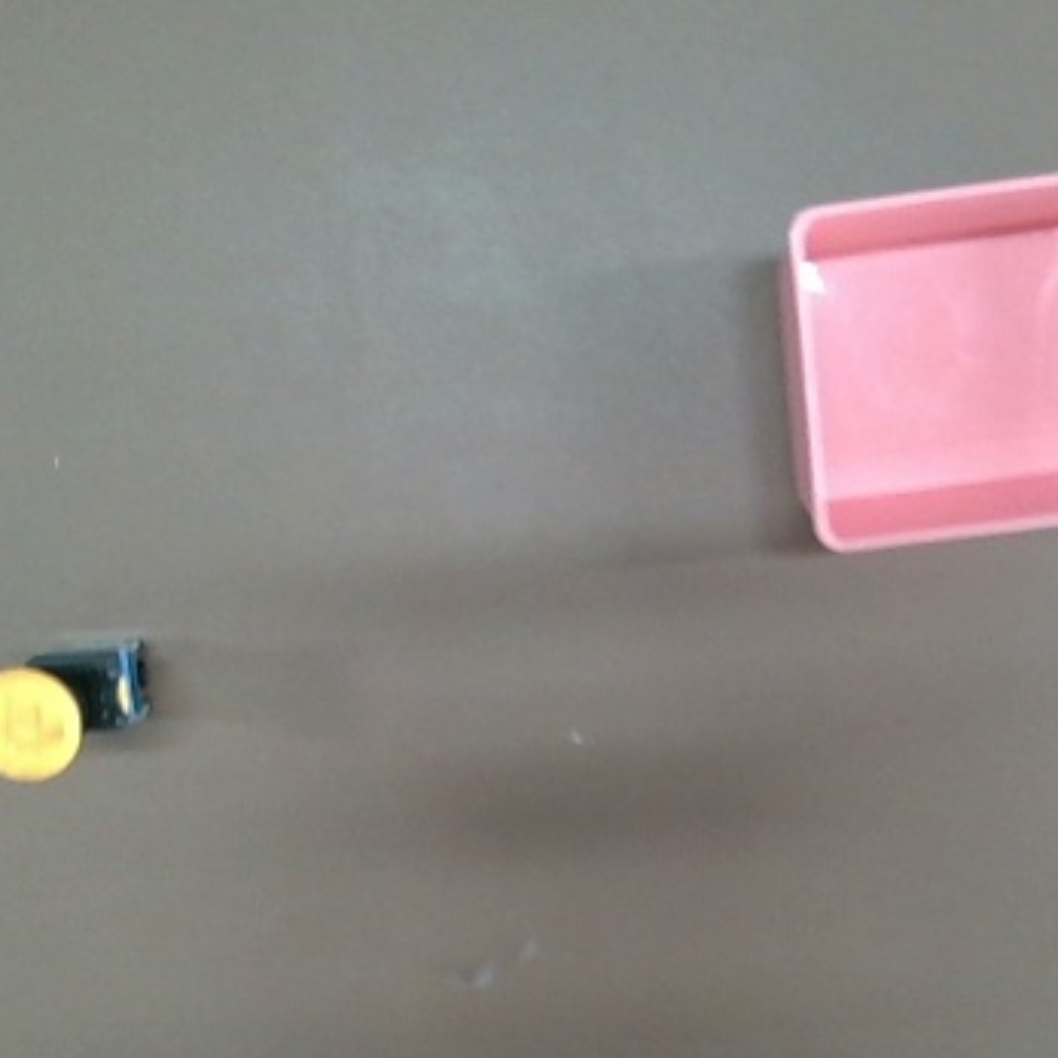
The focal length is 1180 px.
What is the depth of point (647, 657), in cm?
47.2
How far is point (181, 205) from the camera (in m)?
0.432
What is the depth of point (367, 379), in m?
0.447
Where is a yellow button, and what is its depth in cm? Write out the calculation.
Position in the image: (22, 714)
Opposite edges: (24, 669), (24, 779)
Size in pixels = 779 - 669 = 110 px
Physical size ≈ 3.8 cm
Depth = focal length · physical size / size in pixels = 1180 · 3.8 / 110 = 40.8 cm
